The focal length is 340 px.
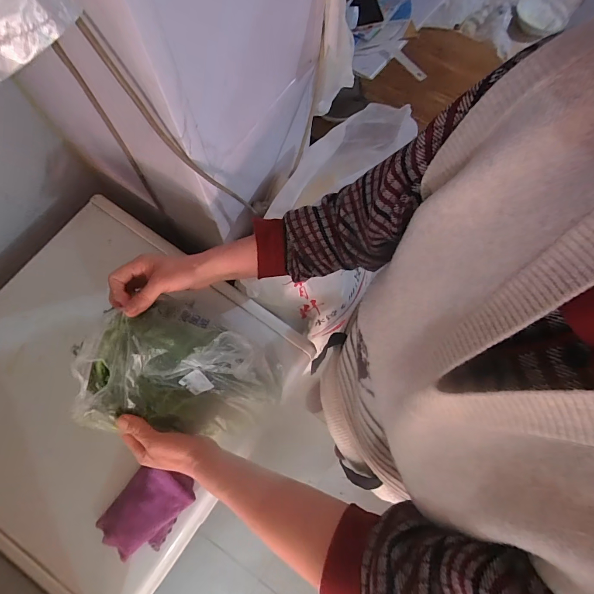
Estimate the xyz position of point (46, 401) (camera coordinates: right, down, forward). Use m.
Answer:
(-0.448, 0.186, 0.610)

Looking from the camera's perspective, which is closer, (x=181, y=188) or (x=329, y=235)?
(x=329, y=235)

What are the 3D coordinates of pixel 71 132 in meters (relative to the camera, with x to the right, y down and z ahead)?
(-0.403, -0.294, 0.609)

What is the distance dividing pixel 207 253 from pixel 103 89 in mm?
221

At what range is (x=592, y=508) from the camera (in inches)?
6.81

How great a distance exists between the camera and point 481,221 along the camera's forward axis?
235 millimetres

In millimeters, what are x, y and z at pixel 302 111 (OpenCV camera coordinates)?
(11, -335, 614)

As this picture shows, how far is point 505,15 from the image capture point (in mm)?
1259

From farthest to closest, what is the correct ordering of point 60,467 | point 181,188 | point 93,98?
point 60,467 → point 181,188 → point 93,98

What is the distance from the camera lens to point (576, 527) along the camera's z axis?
17.3 cm

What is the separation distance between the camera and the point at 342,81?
2.036 ft

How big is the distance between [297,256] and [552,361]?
31.4cm

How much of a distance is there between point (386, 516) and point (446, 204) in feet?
0.95

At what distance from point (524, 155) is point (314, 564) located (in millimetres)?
387

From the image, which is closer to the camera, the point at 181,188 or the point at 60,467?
the point at 181,188

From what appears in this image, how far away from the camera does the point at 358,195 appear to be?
0.41 m

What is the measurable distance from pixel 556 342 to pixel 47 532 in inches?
29.43

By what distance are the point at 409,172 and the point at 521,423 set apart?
20.8 cm

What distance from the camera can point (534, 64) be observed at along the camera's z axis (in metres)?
0.20

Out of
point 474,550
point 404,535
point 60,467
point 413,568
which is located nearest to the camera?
point 474,550

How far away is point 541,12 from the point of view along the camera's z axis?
1288mm

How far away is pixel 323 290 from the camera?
26.13 inches

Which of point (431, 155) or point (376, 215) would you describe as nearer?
point (431, 155)
